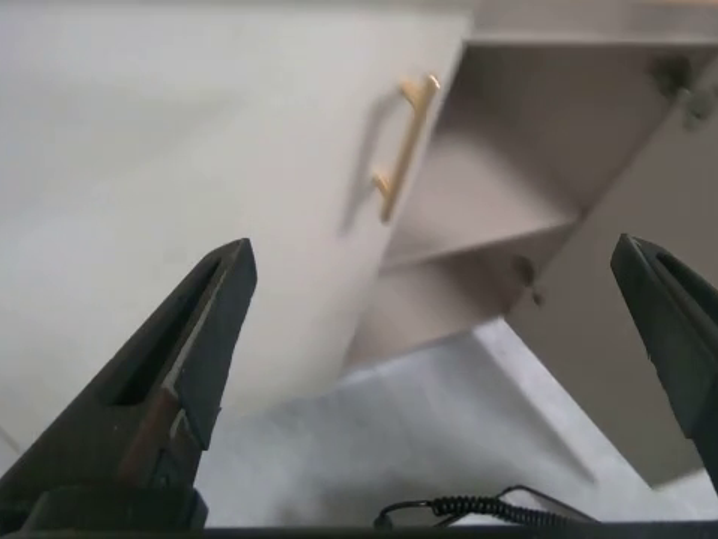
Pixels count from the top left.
Tell me how far into the scene the spot at pixel (579, 303) sits, measured from the camera. (in inches) The distance between the lens and the spot at pixel (579, 303) is 31.2 inches.
From the spot at pixel (643, 443), how far is the spot at pixel (579, 303) in inches? Taking depth into account, the spot at pixel (643, 443) and the spot at pixel (579, 303) are 10.4 inches apart.
Report the depth value at the spot at pixel (96, 125). (in inches) From the viewpoint of this photo, the spot at pixel (96, 125) is 10.8 inches away.
Can you see whether the spot at pixel (374, 208) or the spot at pixel (71, 89) is farther from the camera? Comparing the spot at pixel (374, 208) with the spot at pixel (71, 89), the object at greater depth is the spot at pixel (374, 208).
